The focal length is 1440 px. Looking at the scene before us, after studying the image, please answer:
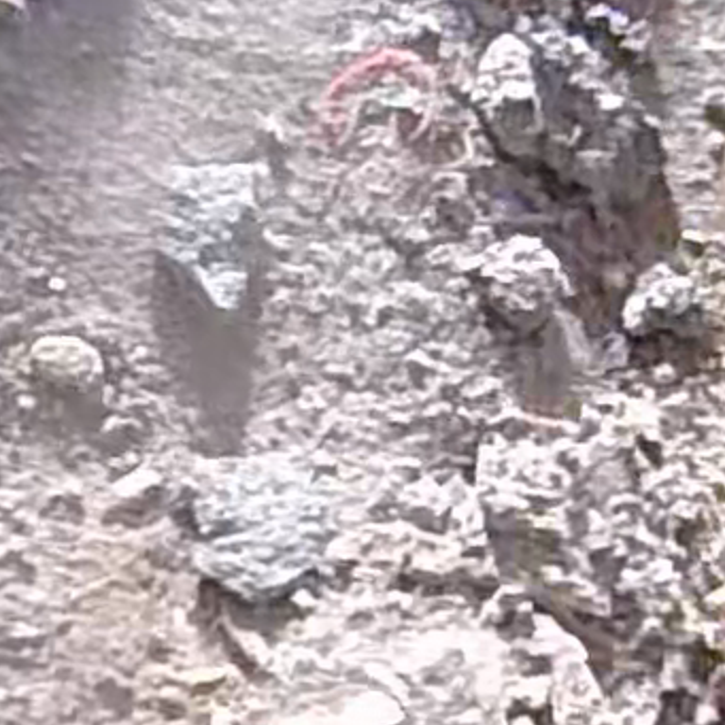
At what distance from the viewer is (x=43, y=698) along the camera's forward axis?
412mm

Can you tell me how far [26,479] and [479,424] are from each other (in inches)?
5.78

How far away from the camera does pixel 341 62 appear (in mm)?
514

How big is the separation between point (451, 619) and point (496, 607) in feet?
0.047

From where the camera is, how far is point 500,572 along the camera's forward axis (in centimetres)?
44.8

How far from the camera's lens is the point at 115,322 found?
48.9 cm

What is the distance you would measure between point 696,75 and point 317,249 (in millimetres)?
151

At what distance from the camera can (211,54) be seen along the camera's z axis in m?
0.515

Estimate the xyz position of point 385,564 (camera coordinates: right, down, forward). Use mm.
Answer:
(7, 62, 447)

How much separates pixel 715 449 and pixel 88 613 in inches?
8.28

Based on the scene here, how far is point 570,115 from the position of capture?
1.617ft

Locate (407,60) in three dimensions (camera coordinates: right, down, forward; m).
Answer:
(0.016, -0.107, 0.508)

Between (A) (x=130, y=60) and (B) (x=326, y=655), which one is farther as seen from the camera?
(A) (x=130, y=60)

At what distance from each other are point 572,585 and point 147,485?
139mm

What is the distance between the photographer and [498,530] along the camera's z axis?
450mm

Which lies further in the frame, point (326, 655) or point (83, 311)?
point (83, 311)

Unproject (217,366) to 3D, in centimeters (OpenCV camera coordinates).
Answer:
(-4.9, 0.1, 48.8)

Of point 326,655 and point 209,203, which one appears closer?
point 326,655

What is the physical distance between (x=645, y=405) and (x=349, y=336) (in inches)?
3.99

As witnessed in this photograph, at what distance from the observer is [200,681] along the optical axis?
42.5 centimetres

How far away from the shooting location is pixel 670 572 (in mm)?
468
